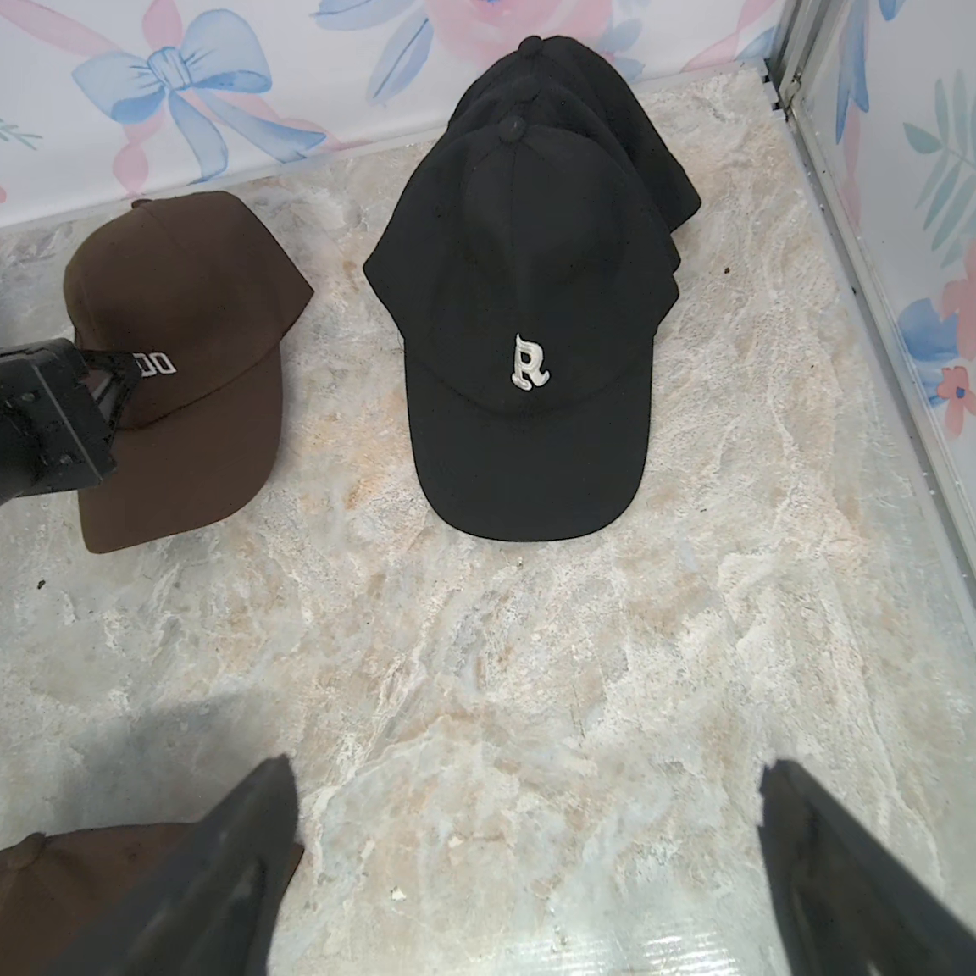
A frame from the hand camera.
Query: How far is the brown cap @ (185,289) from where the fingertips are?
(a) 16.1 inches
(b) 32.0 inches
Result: a
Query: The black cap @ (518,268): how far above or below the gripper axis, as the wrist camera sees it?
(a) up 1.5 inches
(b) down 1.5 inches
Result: a
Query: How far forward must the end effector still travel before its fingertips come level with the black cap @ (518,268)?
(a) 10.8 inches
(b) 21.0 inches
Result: a
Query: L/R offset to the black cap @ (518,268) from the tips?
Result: Left 0.5 inches
